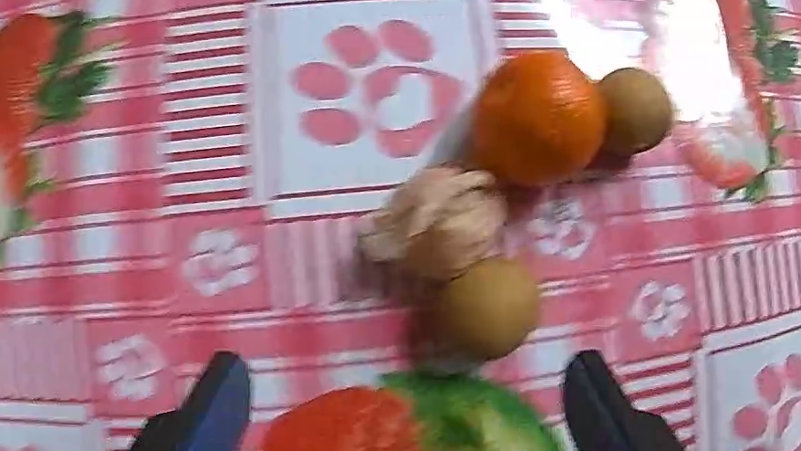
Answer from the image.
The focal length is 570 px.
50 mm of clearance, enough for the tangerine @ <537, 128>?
yes
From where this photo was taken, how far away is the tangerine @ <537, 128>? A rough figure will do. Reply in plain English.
135 mm.
